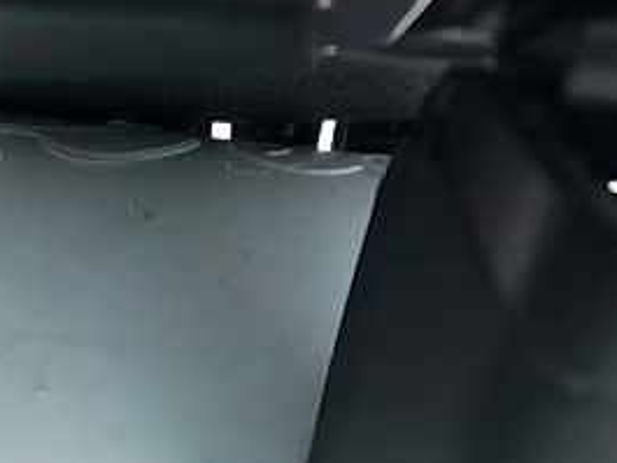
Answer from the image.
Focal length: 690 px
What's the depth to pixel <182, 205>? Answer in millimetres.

81 millimetres, roughly.

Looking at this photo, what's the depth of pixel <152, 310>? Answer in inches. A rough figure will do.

3 inches, roughly.

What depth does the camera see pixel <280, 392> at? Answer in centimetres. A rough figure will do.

Roughly 8 centimetres.

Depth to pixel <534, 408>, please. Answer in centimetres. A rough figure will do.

Pixel <534, 408> sits about 5 centimetres away.

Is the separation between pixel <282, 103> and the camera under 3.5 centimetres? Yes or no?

No.

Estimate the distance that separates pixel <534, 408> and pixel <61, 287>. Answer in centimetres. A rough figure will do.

Roughly 5 centimetres in a straight line.

